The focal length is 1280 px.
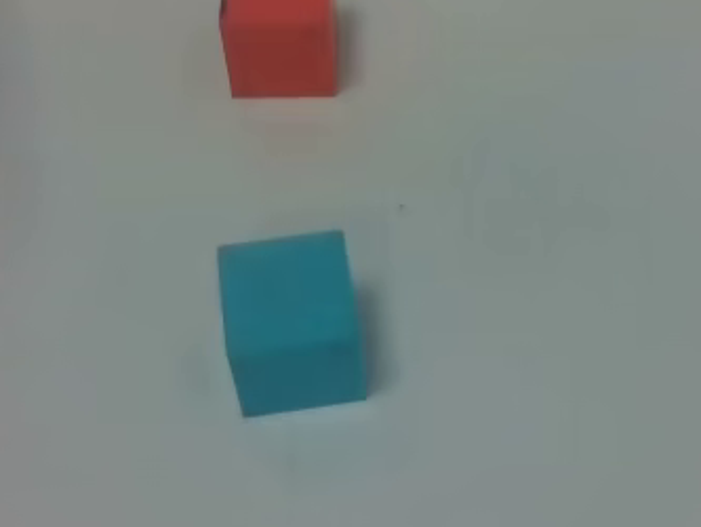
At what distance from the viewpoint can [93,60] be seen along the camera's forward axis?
50.4 centimetres

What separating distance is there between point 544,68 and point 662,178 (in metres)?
0.068

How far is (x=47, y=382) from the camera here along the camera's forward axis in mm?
414

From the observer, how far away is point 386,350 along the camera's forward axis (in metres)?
0.414

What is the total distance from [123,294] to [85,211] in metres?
0.040

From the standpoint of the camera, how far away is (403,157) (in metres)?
0.465

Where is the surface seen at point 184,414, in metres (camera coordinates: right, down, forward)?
(-0.052, 0.047, 0.404)

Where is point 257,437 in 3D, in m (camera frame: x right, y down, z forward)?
(-0.029, 0.054, 0.397)

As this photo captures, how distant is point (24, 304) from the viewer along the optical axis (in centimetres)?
43.3

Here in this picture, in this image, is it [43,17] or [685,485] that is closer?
[685,485]

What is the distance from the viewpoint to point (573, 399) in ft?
1.310

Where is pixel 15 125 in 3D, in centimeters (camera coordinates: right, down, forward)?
(-12.5, -5.2, 48.4)

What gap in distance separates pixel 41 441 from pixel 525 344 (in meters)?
0.155

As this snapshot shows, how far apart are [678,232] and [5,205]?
0.237 meters

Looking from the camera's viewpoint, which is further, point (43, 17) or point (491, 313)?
point (43, 17)

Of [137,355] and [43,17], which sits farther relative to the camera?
[43,17]

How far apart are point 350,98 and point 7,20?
147 millimetres

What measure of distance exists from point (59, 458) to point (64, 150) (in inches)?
5.09

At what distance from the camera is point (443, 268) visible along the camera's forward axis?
433 mm

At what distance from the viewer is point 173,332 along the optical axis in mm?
423

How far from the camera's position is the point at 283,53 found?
466mm
